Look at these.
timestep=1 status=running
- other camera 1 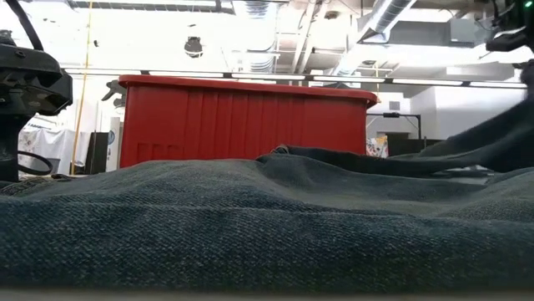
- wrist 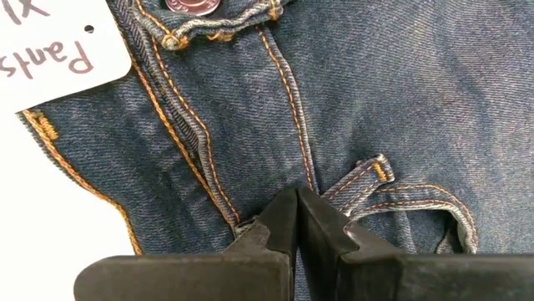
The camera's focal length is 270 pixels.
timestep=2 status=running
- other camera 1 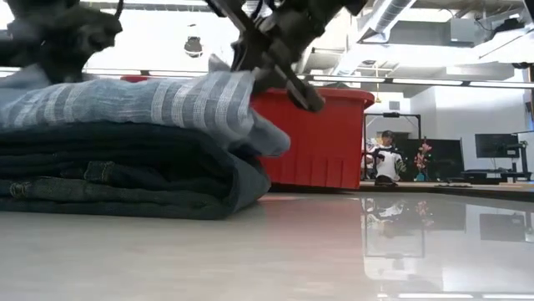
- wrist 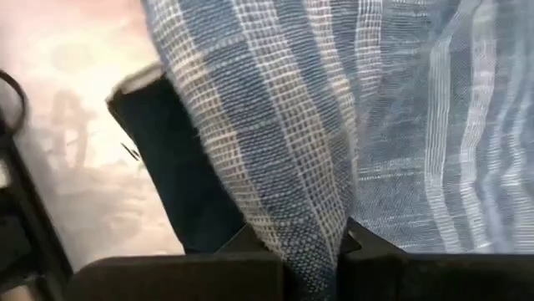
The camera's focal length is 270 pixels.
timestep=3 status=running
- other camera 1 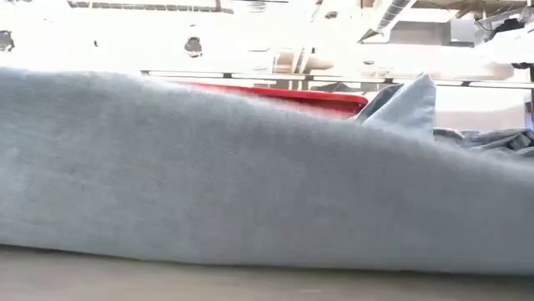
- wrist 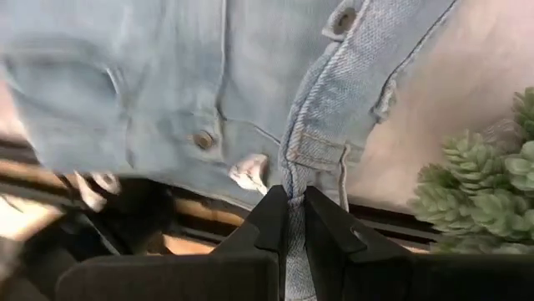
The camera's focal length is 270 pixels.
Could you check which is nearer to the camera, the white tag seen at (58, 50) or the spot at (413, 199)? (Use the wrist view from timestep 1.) white tag seen at (58, 50)
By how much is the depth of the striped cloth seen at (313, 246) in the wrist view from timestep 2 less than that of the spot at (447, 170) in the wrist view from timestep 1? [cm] 5.7
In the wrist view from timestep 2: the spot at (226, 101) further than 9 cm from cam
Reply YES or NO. NO
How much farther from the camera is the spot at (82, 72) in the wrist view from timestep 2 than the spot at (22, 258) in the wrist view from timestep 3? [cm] 4.5
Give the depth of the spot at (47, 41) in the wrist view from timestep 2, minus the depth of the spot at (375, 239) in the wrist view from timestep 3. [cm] 13.6
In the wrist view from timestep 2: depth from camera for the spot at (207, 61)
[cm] 6.7
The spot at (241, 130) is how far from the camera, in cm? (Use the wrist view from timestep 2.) 6.8
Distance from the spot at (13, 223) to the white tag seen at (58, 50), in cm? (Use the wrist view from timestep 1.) 6.0
